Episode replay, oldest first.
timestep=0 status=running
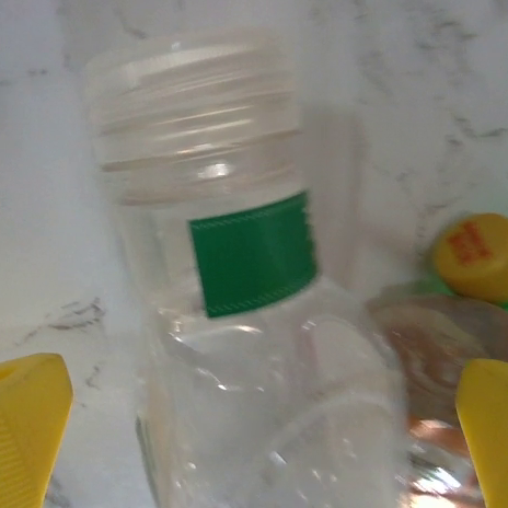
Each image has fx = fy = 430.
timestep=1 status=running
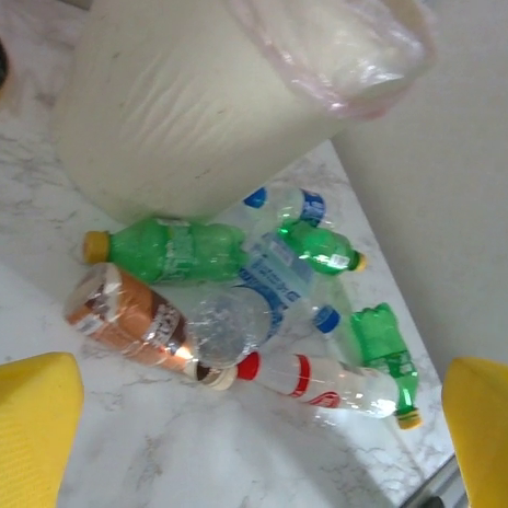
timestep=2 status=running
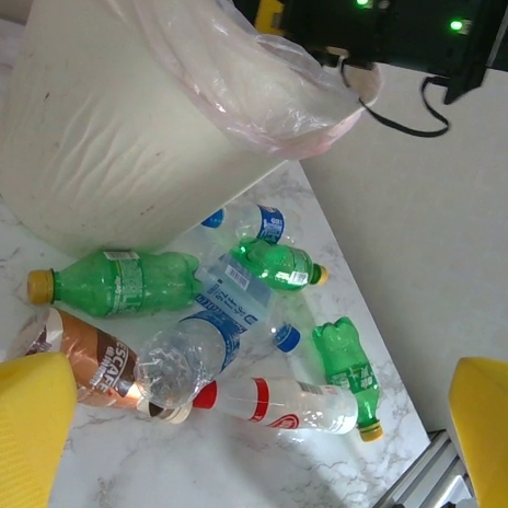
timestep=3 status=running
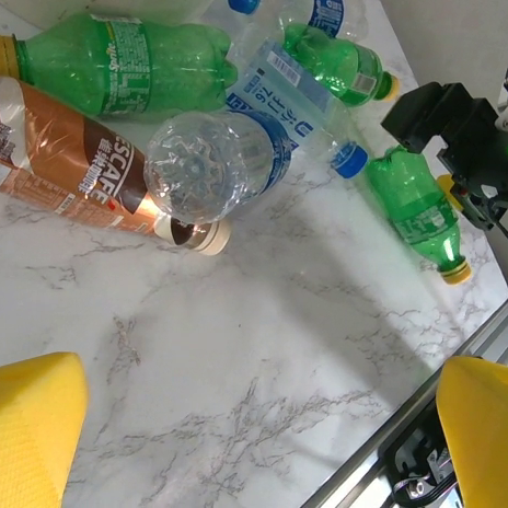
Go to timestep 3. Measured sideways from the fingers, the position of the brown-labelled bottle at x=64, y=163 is 10.5 centimeters to the left.
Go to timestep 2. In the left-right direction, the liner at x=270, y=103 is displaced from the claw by 0.3 centimeters to the right.
